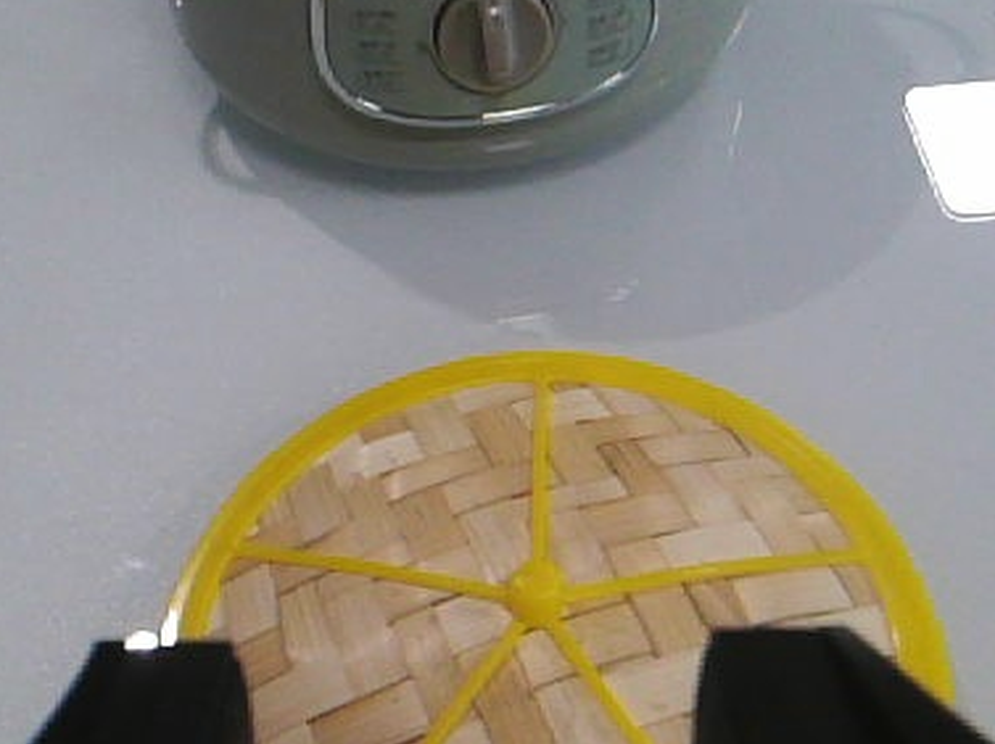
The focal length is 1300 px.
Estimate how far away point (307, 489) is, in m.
0.406
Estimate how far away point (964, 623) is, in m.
0.387
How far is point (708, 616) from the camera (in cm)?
35.8
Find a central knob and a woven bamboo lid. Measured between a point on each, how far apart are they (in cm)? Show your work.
Central knob: at (492, 40), depth ≈ 43.9 cm
Woven bamboo lid: at (468, 581), depth ≈ 36.6 cm
Gap in the image plane ≈ 17.2 cm
Depth gap = 43.9 − 36.6 = 7.3 cm
Total distance = √(gap in the image plane² + depth gap²) = √(17.2² + 7.3²) = 18.7 cm
